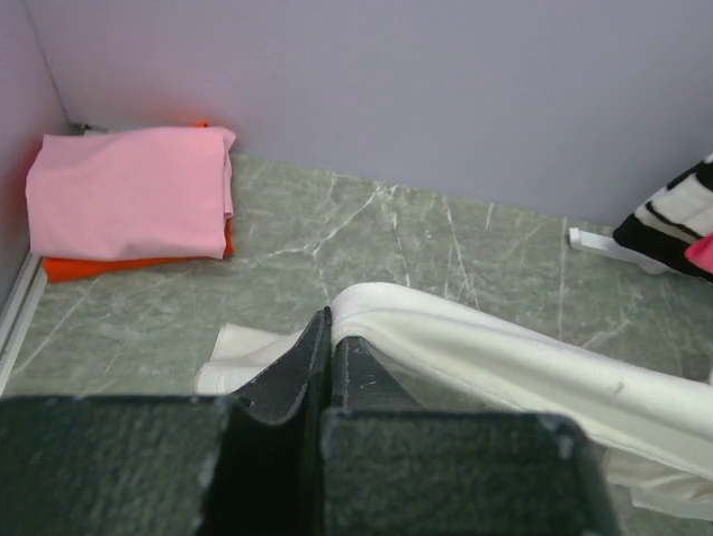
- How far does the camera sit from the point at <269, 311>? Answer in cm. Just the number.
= 57.6
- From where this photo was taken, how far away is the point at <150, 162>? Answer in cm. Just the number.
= 55.7
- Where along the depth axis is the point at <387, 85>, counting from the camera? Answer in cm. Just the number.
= 58.2
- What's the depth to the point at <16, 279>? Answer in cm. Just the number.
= 52.4
